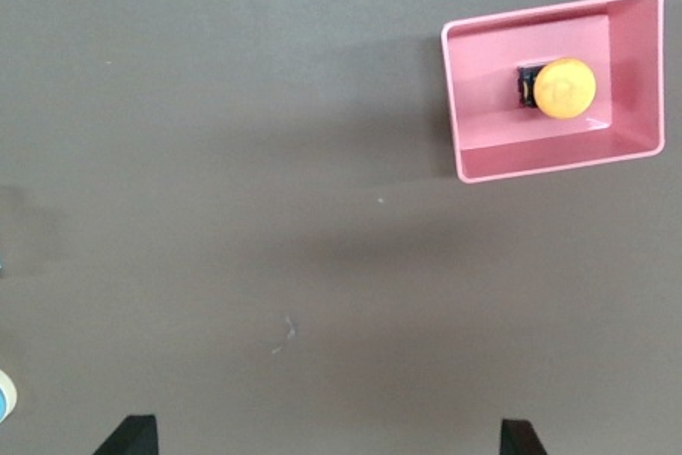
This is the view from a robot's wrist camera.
### Give your best guess for how wide the yellow button is. A rough figure will do.
The physical width of the yellow button comes out to 4 cm.

